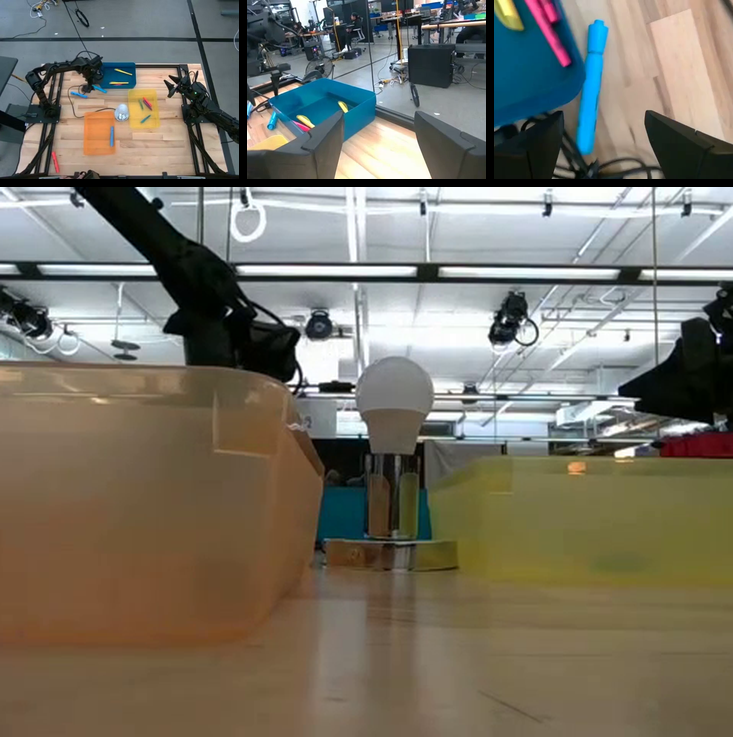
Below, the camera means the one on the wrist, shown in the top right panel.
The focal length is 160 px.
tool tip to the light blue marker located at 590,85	4.4 cm
